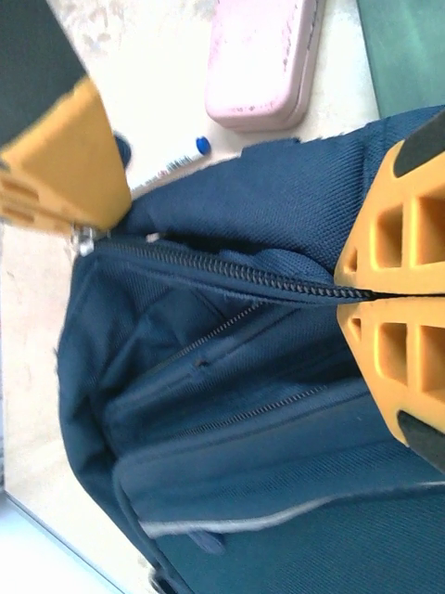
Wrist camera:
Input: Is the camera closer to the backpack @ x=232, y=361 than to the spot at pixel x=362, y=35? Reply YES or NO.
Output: YES
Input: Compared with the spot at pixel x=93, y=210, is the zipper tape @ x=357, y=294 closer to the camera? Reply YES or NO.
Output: YES
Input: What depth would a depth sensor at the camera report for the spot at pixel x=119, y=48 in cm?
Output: 32.7 cm
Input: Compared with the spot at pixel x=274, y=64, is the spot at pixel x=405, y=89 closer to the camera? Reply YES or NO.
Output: YES
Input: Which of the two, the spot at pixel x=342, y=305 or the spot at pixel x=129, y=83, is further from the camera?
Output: the spot at pixel x=129, y=83
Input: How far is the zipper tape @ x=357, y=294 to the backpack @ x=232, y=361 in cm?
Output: 7.0 cm
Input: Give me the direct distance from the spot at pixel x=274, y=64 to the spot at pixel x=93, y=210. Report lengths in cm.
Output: 18.5 cm
